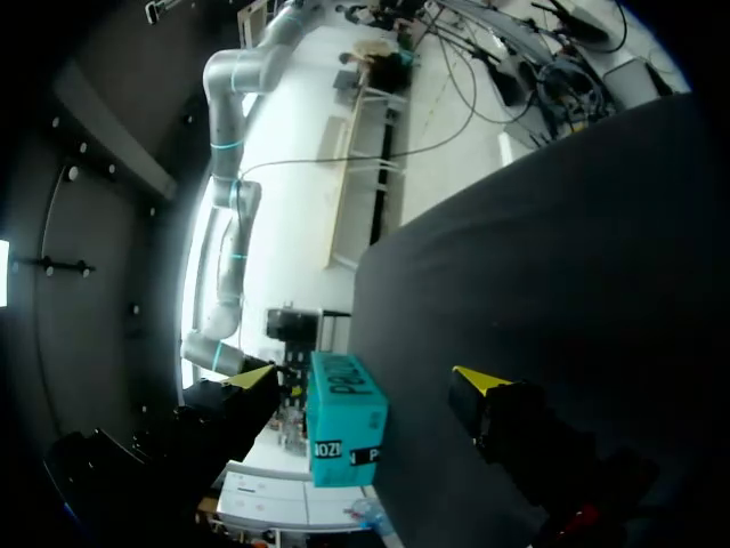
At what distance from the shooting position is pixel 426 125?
231.3 centimetres

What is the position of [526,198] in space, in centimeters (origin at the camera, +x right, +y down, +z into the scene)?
(18.5, -9.4, 22.1)

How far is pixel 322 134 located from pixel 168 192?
8.042ft

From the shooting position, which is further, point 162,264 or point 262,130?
point 262,130

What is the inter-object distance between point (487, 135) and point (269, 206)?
280.4cm

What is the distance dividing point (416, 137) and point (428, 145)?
459mm

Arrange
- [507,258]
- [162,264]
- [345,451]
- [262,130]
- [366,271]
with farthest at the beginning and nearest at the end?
[262,130] → [162,264] → [366,271] → [345,451] → [507,258]

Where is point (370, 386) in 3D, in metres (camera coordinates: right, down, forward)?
(0.011, 0.276, 0.585)

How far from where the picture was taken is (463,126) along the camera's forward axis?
156.2 centimetres

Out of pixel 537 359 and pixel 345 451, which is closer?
pixel 537 359

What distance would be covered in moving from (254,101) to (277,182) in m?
1.78

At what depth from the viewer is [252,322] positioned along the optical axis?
2.91 m

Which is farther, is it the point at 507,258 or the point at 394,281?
the point at 394,281

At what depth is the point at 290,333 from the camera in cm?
270.3

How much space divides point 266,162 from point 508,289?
12.102 ft

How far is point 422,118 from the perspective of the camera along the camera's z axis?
2412mm

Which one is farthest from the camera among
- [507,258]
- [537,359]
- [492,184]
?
[492,184]

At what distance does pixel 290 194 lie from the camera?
3.14 metres

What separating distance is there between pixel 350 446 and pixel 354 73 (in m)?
4.96

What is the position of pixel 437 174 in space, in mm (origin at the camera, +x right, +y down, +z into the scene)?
(655, -969, 1990)

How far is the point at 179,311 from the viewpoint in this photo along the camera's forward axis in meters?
2.36

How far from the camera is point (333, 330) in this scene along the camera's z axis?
3160mm

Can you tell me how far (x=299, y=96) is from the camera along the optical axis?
3.16 m
